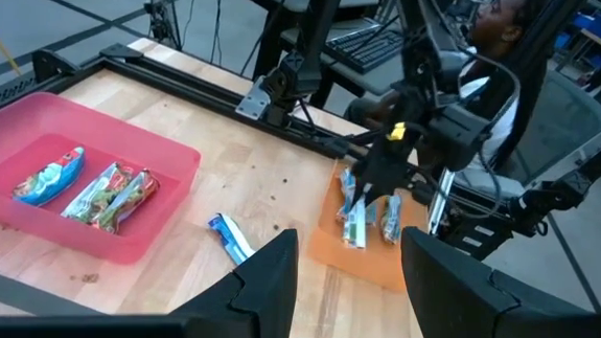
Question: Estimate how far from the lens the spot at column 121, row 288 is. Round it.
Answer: Around 16 in.

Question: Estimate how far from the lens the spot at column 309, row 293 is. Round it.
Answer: Around 19 in.

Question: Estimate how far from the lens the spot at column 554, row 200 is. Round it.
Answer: Around 27 in.

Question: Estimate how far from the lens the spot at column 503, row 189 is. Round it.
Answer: Around 43 in.

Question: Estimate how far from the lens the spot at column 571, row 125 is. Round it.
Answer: Around 48 in.

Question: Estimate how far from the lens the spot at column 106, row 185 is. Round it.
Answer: Around 19 in.

